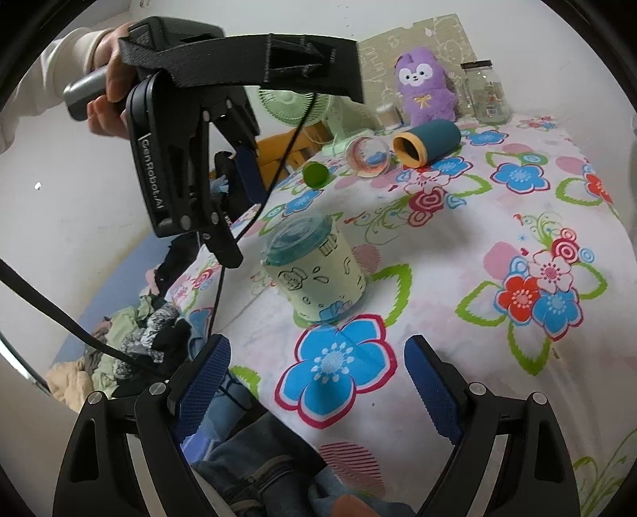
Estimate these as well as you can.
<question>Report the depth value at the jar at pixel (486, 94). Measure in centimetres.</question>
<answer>Around 29.8 cm.</answer>
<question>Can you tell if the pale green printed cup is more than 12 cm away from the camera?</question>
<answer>Yes.</answer>
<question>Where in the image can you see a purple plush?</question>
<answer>(424, 92)</answer>
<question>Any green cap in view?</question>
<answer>Yes.</answer>
